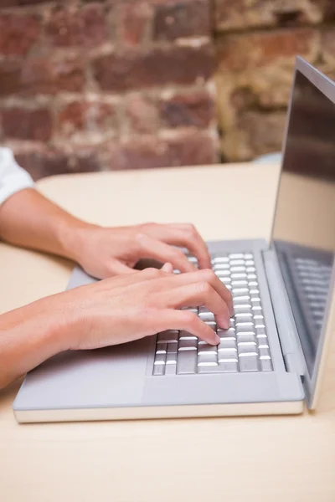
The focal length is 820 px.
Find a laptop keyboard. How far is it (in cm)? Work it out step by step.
Location: (232, 340)
Edges: (188, 374), (256, 274)
Apparent size = √((256 - 188)² + (374 - 274)²) = 121 px
Physical size ≈ 11.4 cm
Distance from the camera = focal length × physical size / apparent size = 820 × 11.4 / 121 = 77.3 cm
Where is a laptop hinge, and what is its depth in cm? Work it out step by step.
Location: (283, 315)
Edges: (268, 249), (301, 378)
Apparent size = √((301 - 268)² + (378 - 249)²) = 133 px
Physical size ≈ 13.1 cm
Distance from the camera = focal length × physical size / apparent size = 820 × 13.1 / 133 = 80.8 cm
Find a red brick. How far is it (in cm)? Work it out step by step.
Location: (153, 67)
Edges: (95, 74), (213, 61)
Apparent size = √((213 - 95)² + (74 - 61)²) = 119 px
Physical size ≈ 20.1 cm
Distance from the camera = focal length × physical size / apparent size = 820 × 20.1 / 119 = 138.5 cm
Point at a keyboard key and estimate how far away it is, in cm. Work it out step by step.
Location: (219, 368)
Edges: (198, 371), (237, 366)
Apparent size = √((237 - 198)² + (371 - 366)²) = 39 px
Physical size ≈ 3.6 cm
Distance from the camera = focal length × physical size / apparent size = 820 × 3.6 / 39 = 75.7 cm
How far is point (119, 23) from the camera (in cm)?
136.3
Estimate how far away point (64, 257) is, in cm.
101.9
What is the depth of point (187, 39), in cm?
135.4
